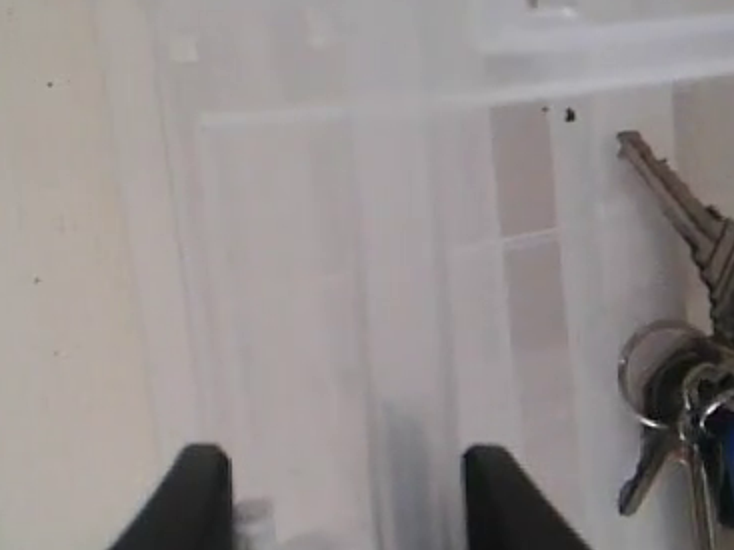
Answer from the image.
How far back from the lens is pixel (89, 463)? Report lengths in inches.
11.6 in
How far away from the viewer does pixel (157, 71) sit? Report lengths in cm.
29.2 cm
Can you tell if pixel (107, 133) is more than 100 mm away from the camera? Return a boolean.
true
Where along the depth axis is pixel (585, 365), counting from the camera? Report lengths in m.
0.309 m
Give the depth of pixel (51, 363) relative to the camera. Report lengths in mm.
287 mm
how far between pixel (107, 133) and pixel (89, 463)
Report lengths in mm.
98 mm
